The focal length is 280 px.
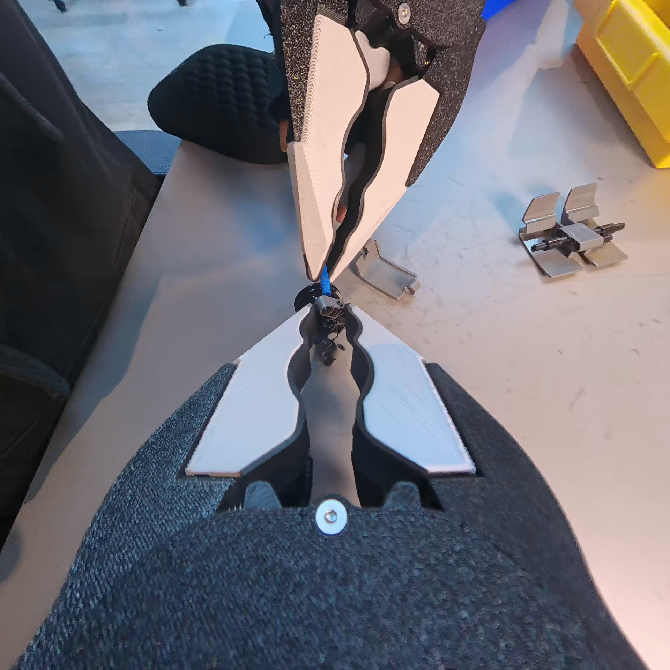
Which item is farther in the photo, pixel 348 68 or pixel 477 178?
pixel 477 178

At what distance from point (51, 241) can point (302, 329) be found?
0.16m

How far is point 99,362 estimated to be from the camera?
0.618 ft

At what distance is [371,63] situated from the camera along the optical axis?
130 millimetres

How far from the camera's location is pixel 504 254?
0.20 m

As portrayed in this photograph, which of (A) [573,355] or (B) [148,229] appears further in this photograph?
(B) [148,229]

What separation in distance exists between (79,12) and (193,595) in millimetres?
3376

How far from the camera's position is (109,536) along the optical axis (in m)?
0.05

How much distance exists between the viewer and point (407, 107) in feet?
0.42

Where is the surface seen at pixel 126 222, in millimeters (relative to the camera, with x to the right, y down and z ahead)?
(-158, -85, 213)

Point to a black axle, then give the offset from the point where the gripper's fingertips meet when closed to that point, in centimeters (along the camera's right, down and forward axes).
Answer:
(553, 244), offset (14.6, -4.6, 3.4)

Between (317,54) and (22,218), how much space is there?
16.7 centimetres

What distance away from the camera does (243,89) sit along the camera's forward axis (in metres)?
0.26

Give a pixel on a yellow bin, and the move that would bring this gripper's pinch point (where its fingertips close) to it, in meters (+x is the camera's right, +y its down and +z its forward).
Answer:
(631, 65), offset (0.227, -0.192, 0.063)

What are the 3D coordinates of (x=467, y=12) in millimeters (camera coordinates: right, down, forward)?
(55, -134, 117)

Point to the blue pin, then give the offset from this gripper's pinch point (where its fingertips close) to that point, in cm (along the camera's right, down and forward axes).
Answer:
(325, 280), offset (-0.5, -1.6, 0.2)

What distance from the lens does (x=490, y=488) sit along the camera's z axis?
0.06 metres

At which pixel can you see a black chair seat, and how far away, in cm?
(217, 105), 25.4 cm

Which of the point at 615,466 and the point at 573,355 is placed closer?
the point at 615,466

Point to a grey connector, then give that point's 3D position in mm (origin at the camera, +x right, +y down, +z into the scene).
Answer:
(328,308), at (-4, -14, 145)

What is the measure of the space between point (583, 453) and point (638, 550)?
4.4 cm

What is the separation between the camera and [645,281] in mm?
186
